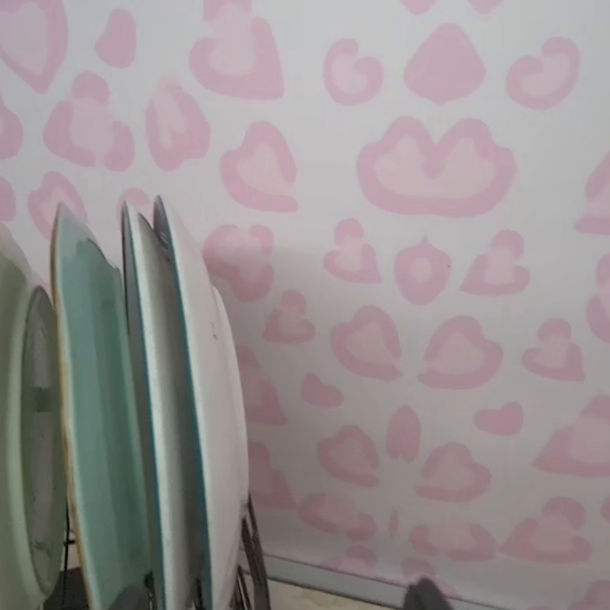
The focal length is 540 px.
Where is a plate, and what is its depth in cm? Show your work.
Position in the image: (101, 425)
Opposite edges: (62, 416), (137, 410)
Apparent size = √((137 − 62)² + (416 − 410)²) = 75 px
Actual size ≈ 2.5 cm
Depth = focal length × actual size / apparent size = 540 × 2.5 / 75 = 18.0 cm
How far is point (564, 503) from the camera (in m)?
0.447
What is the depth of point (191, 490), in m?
0.187
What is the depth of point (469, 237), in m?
0.382
